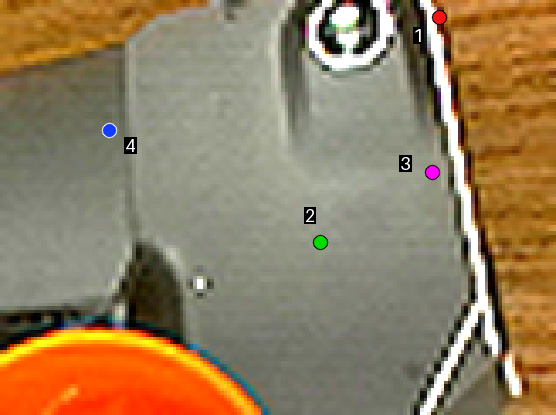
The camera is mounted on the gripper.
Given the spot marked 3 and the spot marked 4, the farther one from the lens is the spot marked 4.
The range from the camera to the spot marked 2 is 43 centimetres.
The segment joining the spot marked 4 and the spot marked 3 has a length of 27 centimetres.
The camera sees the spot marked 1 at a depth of 50 centimetres.
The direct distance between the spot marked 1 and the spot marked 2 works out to 20 centimetres.
